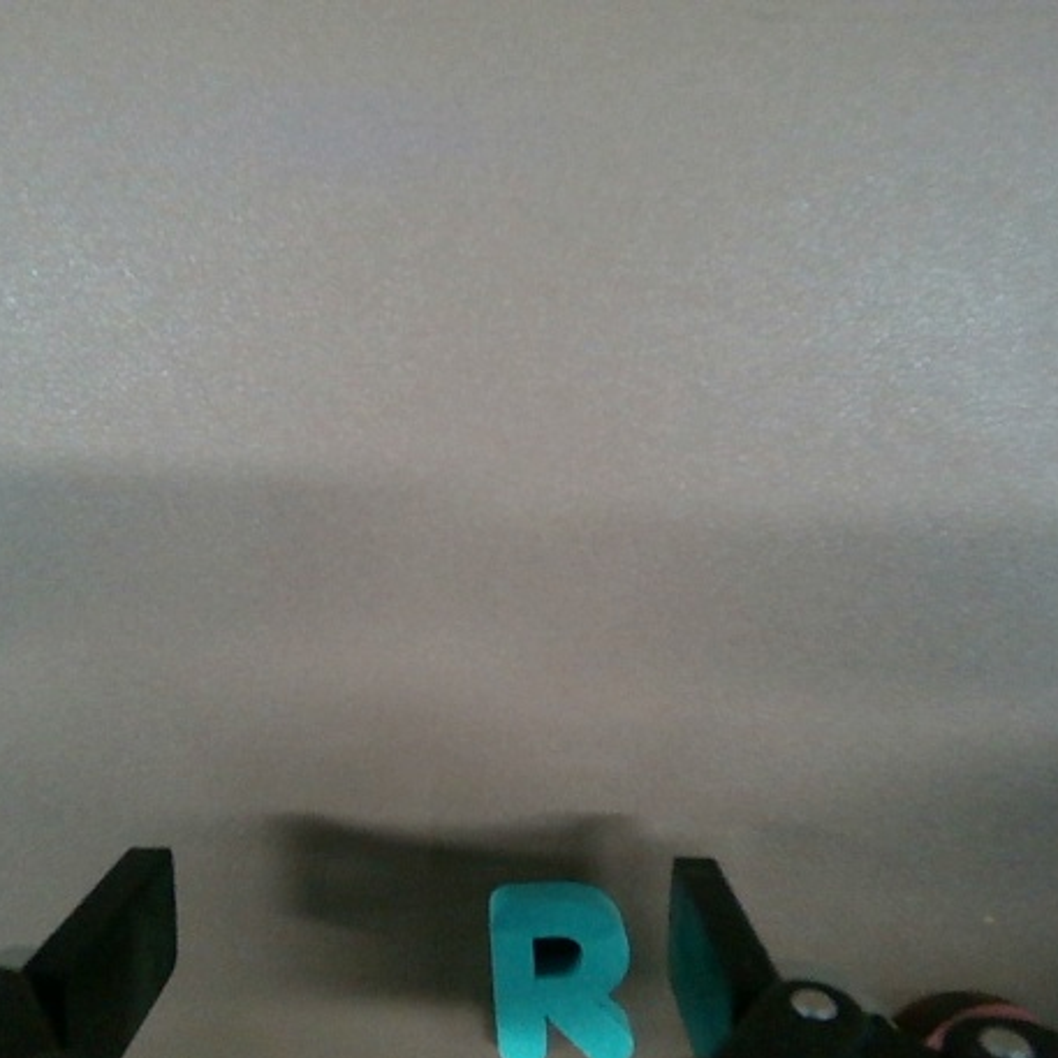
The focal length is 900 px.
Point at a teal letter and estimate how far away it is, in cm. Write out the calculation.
Location: (561, 950)
Endpoints: (557, 882), (564, 1032)
Size in pixels = √((564 − 557)² + (1032 − 882)²) = 150 px
Real size ≈ 2.7 cm
Distance from the camera = focal length × real size / size in pixels = 900 × 2.7 / 150 = 16.2 cm
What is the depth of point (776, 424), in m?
0.157
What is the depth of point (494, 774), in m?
0.168
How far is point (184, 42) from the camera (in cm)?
15.4
